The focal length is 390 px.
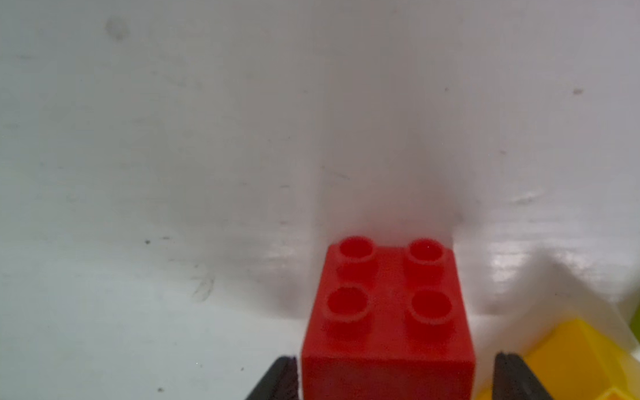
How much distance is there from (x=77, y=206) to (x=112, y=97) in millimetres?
30

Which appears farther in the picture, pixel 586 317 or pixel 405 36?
pixel 586 317

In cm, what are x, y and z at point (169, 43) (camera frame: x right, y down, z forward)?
(-3.0, -3.0, 8.5)

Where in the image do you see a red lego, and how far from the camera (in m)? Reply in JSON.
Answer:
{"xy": [386, 331], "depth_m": 0.076}

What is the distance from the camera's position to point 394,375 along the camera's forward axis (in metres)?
0.073

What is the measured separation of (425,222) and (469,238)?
0.012 m

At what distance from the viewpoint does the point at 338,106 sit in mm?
84

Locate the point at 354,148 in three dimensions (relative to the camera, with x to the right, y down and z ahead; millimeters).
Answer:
(8, -11, 88)

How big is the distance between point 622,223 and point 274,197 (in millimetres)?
85

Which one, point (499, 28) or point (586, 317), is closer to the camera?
point (499, 28)

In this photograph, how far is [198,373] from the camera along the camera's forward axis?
0.130m

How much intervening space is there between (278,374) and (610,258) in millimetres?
85

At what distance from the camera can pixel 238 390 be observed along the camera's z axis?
131 mm

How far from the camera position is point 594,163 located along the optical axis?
7.8 centimetres

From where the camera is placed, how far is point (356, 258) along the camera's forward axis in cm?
8.7

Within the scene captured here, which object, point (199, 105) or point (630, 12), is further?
point (199, 105)

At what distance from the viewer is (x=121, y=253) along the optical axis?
0.113 m

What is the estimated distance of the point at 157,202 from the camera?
104mm
